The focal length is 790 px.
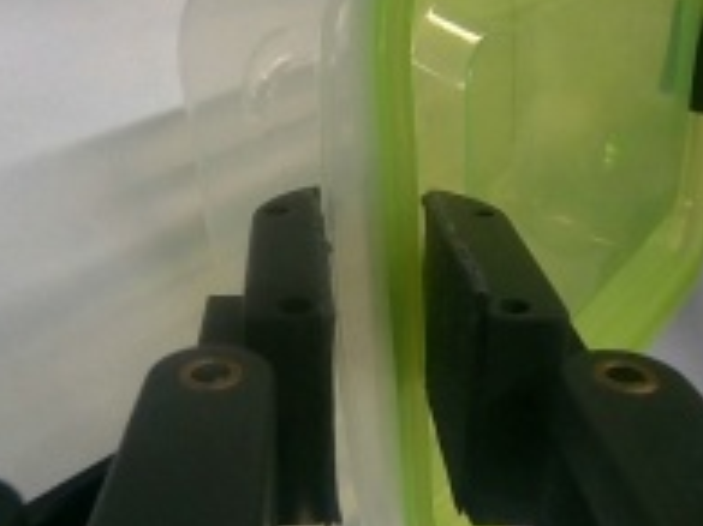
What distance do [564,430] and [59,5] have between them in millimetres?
128

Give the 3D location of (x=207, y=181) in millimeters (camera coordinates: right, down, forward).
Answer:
(-30, -17, 161)

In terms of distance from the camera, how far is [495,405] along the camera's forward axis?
84 millimetres

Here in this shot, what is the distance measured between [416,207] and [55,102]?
0.081 meters

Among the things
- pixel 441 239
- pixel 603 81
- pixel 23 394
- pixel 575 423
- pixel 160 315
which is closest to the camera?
pixel 575 423

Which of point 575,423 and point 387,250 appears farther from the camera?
point 387,250

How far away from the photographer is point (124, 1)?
163 mm

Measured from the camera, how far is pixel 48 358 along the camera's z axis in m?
0.132

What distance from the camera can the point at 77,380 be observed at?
134mm

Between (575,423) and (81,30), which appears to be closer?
(575,423)

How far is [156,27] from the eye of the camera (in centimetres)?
16.7

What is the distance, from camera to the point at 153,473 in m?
0.061

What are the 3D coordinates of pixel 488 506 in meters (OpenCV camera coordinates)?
(0.015, 0.027, 0.088)

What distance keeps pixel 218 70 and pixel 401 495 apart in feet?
0.324

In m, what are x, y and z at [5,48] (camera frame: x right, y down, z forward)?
(-0.064, -0.039, 0.141)

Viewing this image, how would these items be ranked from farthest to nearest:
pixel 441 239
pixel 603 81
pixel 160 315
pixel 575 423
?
pixel 603 81 → pixel 160 315 → pixel 441 239 → pixel 575 423

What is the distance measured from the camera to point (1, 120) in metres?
0.137

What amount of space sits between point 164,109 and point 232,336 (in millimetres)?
89

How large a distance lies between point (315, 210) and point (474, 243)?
23 millimetres

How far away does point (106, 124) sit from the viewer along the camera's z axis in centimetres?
15.2

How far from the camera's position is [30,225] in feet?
0.445

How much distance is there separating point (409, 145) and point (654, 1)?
0.404 feet

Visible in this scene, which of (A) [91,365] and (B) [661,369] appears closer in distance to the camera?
(B) [661,369]
